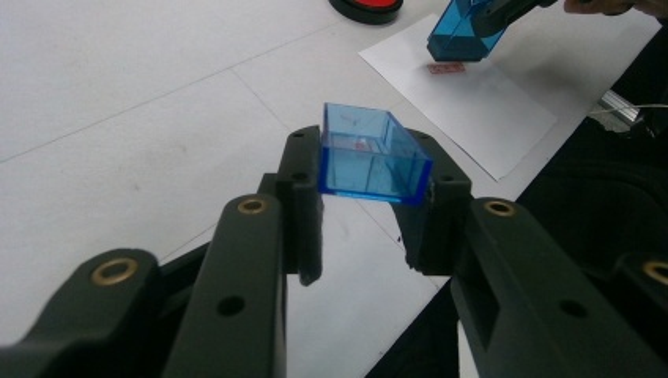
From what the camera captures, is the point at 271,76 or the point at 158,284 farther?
the point at 271,76

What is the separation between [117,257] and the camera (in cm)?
6.2

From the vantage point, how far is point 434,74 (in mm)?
283

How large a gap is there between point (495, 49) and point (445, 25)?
9.9cm

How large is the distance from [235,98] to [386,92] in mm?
112

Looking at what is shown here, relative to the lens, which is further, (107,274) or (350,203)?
(350,203)

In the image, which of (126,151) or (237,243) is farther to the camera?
(126,151)

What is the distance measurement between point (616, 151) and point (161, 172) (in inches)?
15.24

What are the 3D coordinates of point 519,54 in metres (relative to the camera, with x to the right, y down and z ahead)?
(0.178, -0.130, 0.326)

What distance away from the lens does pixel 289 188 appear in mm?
83

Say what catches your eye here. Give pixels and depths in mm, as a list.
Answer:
- blue cap (371,158): 85 mm

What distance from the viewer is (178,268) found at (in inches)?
2.85

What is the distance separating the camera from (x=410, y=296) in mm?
188

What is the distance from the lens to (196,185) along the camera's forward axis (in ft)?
0.628

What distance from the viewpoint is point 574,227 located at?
0.801ft

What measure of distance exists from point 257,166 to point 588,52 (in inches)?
14.63

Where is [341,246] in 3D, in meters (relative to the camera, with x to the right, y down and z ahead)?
(0.004, 0.032, 0.193)

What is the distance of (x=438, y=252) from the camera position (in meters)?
0.089
